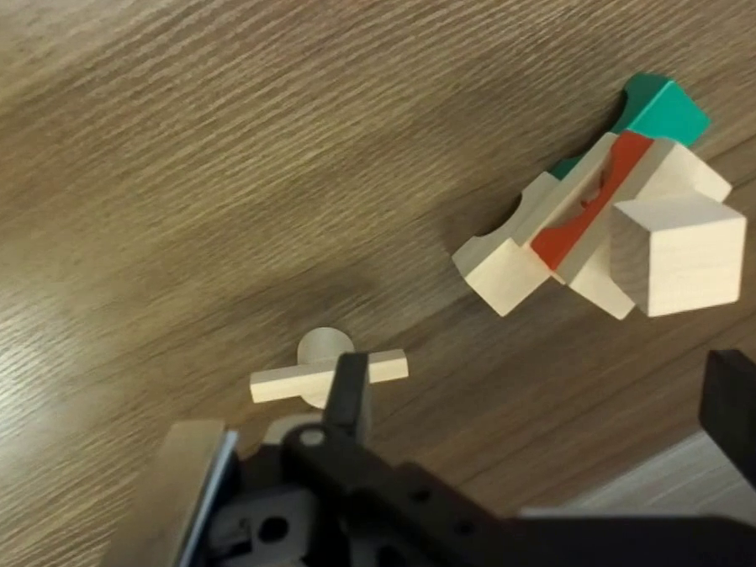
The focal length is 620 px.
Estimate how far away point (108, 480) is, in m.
0.33
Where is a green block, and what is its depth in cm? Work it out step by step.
Pixel: (663, 114)
Edge pixels: (626, 102), (706, 115)
Apparent size = √((706 - 626)² + (115 - 102)²) = 81 px
Physical size ≈ 3.4 cm
Distance = focal length · physical size / apparent size = 620 · 3.4 / 81 = 26.0 cm
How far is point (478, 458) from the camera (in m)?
0.37
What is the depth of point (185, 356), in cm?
30.5
